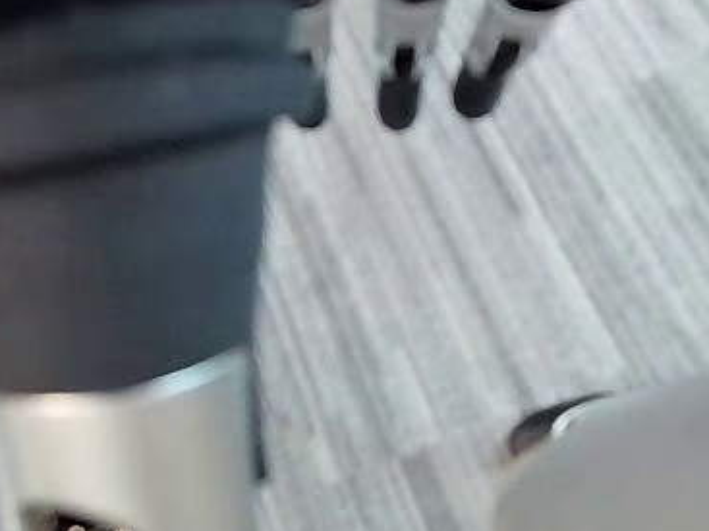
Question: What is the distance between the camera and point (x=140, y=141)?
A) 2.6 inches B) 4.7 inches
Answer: A

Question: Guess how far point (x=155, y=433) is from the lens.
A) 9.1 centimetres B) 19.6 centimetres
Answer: A

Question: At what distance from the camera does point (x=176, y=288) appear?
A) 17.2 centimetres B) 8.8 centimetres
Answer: B

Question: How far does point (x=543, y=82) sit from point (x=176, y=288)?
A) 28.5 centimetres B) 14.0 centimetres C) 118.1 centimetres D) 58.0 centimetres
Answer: D

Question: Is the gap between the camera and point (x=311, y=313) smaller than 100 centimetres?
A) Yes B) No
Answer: A

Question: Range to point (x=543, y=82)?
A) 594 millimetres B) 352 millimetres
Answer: A

